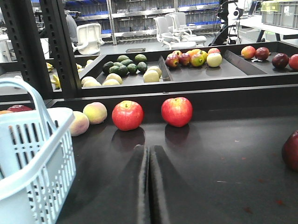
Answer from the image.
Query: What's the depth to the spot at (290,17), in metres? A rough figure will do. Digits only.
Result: 1.99
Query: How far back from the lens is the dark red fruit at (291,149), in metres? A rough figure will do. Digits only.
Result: 0.48
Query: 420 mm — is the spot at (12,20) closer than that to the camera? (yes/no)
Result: No.
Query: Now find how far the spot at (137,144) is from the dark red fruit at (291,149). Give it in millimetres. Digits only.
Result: 371
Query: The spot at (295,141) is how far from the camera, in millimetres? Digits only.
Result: 477
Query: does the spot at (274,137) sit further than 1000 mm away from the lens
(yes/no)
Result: No.
